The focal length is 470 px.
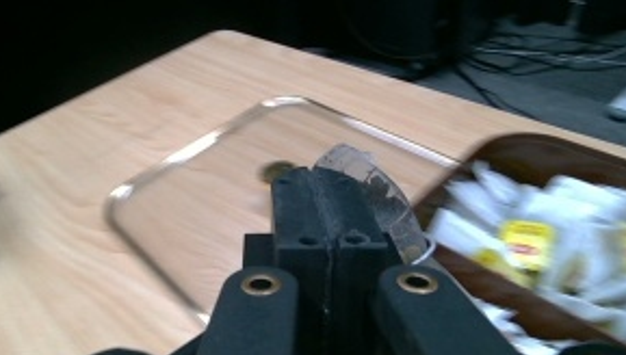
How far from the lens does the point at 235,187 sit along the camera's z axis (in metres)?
0.425

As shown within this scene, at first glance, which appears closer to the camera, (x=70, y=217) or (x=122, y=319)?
(x=122, y=319)

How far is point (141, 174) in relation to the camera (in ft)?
1.481

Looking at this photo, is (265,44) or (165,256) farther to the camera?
(265,44)

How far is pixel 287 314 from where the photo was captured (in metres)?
0.063

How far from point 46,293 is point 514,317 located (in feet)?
1.064

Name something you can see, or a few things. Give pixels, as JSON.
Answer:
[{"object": "see-through packet", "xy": [371, 182]}]

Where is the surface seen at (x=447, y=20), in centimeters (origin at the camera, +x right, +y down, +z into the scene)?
(47.5, -56.2, 172.0)

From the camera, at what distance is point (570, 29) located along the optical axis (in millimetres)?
2007

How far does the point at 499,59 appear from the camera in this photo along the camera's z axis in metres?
1.886

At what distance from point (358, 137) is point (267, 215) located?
132 mm

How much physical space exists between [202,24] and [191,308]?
1306mm

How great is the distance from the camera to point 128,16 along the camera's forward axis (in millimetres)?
1221

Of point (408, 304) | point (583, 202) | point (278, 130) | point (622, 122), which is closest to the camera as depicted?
point (408, 304)

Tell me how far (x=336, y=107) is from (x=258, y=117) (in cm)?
8.6

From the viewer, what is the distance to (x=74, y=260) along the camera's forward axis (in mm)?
371

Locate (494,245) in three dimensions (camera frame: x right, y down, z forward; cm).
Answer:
(10.8, 4.1, 29.2)

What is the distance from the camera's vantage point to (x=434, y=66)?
179.9 centimetres
